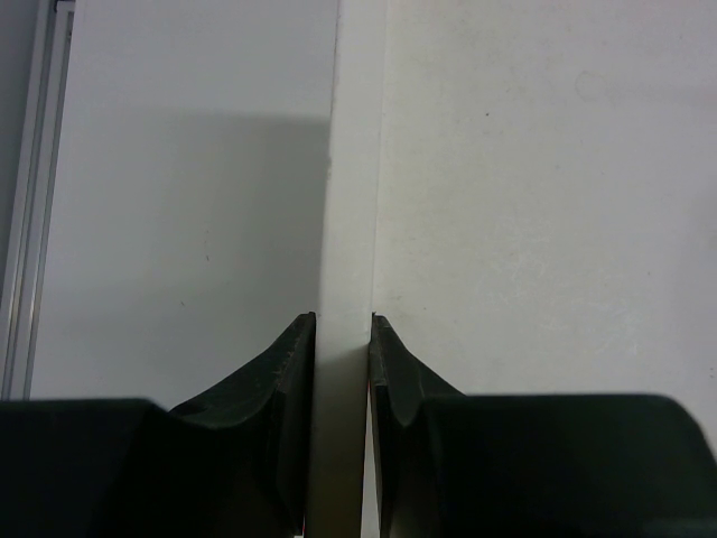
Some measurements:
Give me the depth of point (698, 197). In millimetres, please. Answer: About 170 millimetres
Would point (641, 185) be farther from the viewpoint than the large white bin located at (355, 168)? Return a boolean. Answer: True
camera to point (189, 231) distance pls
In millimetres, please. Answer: About 392 millimetres
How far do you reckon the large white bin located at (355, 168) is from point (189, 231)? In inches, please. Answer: About 12.0 inches
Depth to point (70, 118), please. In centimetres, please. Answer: About 39.9 centimetres
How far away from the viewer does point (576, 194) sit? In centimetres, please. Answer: About 16.7 centimetres
